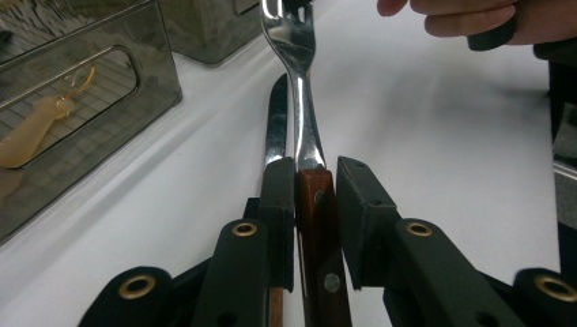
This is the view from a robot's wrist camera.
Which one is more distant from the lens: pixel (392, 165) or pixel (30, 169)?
Pixel (392, 165)
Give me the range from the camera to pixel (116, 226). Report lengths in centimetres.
16.0 centimeters
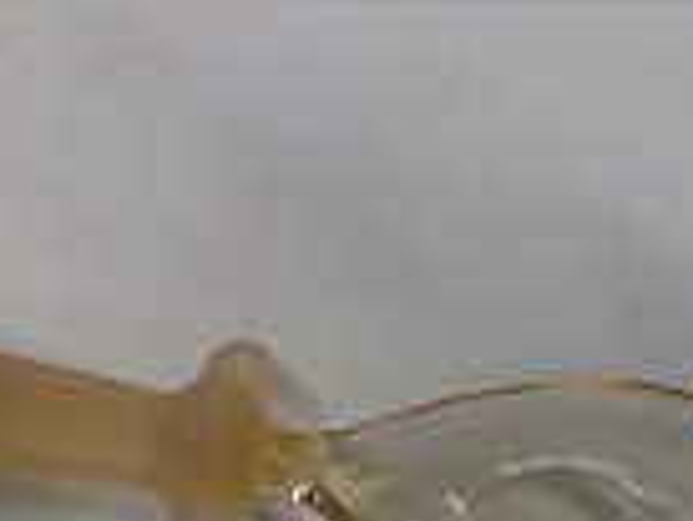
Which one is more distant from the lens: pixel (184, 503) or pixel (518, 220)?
Pixel (518, 220)
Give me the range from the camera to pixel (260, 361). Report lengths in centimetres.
13.7 centimeters
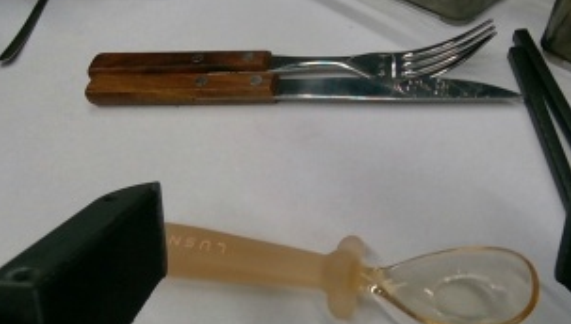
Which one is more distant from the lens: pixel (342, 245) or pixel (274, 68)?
Pixel (274, 68)
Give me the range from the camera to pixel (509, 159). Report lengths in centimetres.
15.0 centimeters
